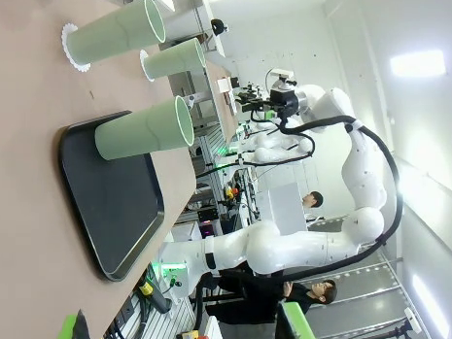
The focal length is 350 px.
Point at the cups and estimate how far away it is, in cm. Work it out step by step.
Pixel: (143, 129)
Opposite edges: (95, 135), (192, 120)
Apparent size = √((192 − 95)² + (135 − 120)²) = 98 px
Actual size ≈ 17.2 cm
Distance from the camera = focal length × actual size / apparent size = 350 × 17.2 / 98 = 61.4 cm
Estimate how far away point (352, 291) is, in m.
3.93
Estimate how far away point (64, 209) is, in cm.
48.2
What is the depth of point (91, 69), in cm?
63.2
